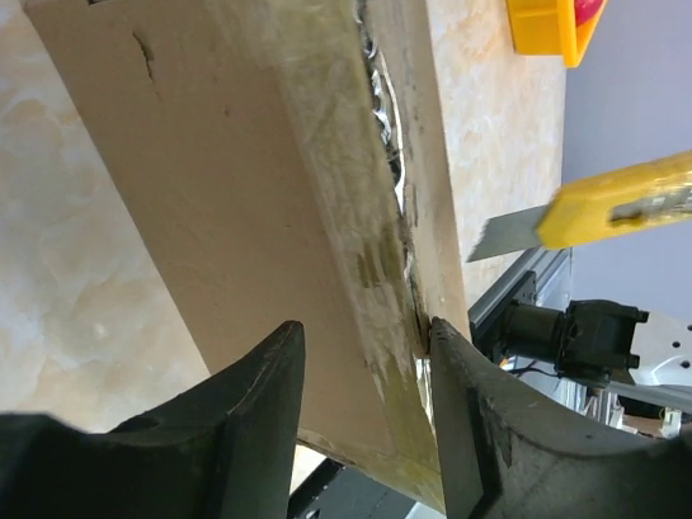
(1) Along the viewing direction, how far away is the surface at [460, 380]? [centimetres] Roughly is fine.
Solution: Estimated at 10 centimetres.
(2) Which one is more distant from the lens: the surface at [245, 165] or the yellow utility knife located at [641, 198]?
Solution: The surface at [245, 165] is further.
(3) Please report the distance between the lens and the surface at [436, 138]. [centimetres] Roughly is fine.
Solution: Estimated at 14 centimetres.
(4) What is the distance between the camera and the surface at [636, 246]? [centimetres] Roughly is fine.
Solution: I'd say 76 centimetres.
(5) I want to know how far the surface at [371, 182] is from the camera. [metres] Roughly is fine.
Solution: Around 0.12 metres.
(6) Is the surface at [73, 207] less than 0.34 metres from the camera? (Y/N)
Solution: Y
